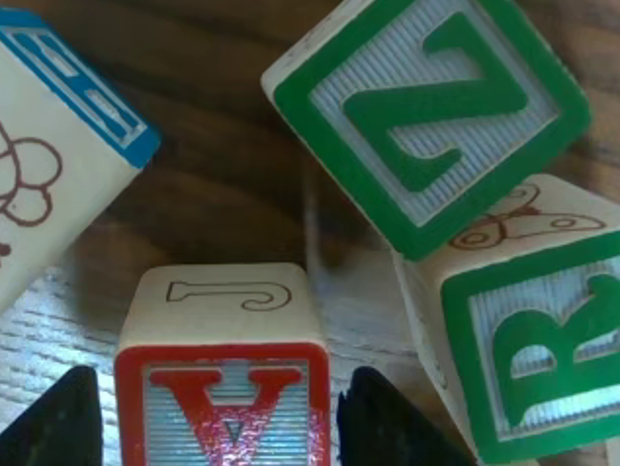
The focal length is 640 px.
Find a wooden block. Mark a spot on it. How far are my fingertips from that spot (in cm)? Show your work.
Where the fingertips would meet: pixel (211, 405), depth ≈ 9.5 cm
Wooden block: pixel (223, 365), depth ≈ 8.4 cm
Forward = object depth − fingertip depth = 8.4 − 9.5 = -1.1 cm
Right of the fingertips ≈ 0.2 cm
Down from the fingertips ≈ -0.9 cm
Straight-line distance = √(forward² + right² + down²) = √((-1.1)² + 0.2² + (-0.9)²) = 1.4 cm
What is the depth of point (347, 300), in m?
0.115
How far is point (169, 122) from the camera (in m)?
0.108
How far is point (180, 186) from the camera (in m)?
0.111
